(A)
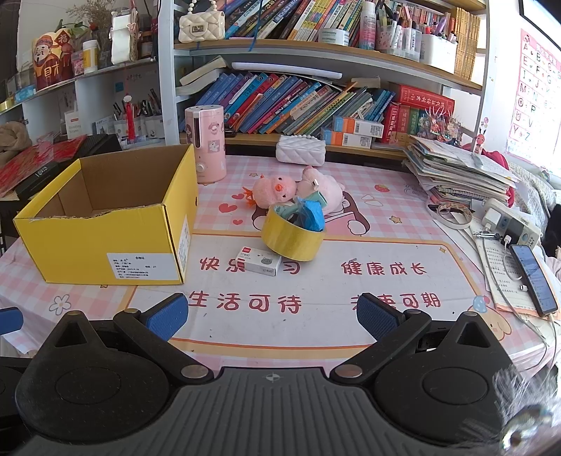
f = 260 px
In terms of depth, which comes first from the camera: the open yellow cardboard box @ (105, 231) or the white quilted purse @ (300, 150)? open yellow cardboard box
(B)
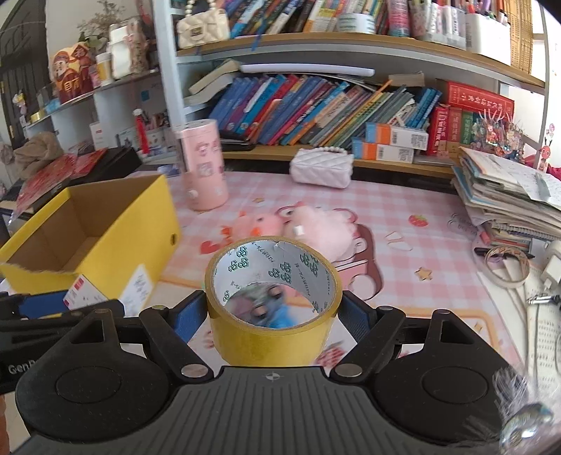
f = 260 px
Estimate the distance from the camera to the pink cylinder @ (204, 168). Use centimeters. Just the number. 44.2
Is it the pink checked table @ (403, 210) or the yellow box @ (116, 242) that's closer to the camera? yellow box
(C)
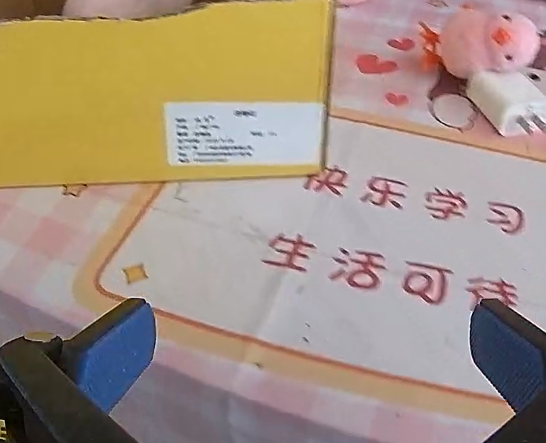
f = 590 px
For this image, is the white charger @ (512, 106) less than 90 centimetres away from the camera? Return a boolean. true
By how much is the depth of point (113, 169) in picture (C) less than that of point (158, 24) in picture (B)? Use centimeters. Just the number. 10.3
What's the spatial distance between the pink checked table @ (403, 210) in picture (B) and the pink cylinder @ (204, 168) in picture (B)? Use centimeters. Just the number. 37.4
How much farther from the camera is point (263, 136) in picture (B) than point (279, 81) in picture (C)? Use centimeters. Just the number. 34.8
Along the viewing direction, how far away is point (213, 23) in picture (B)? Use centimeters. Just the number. 43.6
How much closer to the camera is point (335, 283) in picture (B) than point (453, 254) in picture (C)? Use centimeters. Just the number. 18.1
